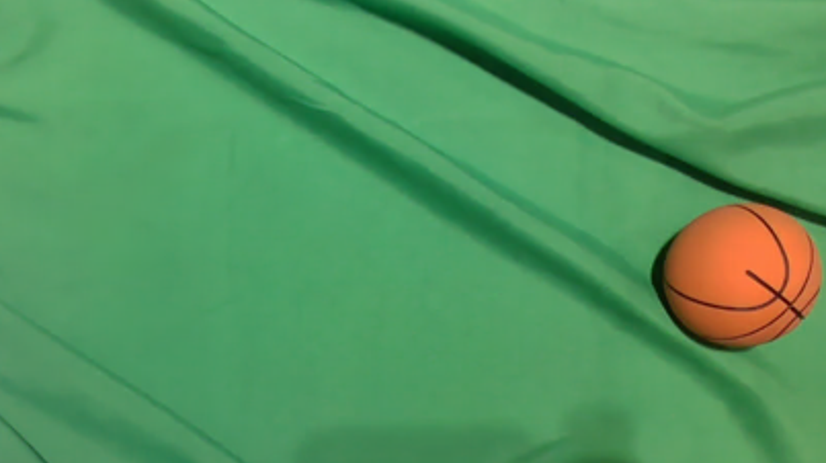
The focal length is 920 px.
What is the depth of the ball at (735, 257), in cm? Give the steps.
Physical size ≈ 5.7 cm
Endpoints: (719, 208), (763, 340)
Apparent size = √((763 - 719)² + (340 - 208)²) = 139 px
Distance from the camera = focal length × physical size / apparent size = 920 × 5.7 / 139 = 37.7 cm
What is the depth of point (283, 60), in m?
0.420
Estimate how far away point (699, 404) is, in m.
0.421
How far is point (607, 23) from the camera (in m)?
0.419
